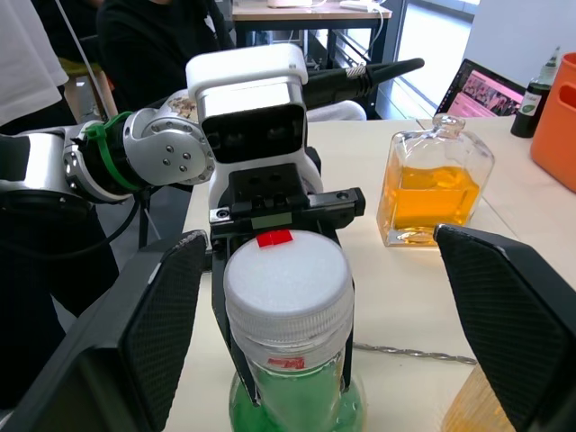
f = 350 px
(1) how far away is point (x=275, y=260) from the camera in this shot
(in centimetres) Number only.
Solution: 10.3
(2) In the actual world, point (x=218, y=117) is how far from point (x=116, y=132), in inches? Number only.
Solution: 6.2
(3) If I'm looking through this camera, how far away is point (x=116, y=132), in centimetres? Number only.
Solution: 25.2
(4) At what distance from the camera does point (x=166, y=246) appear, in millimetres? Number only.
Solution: 82
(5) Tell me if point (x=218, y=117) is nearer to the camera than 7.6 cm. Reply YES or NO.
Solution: NO.
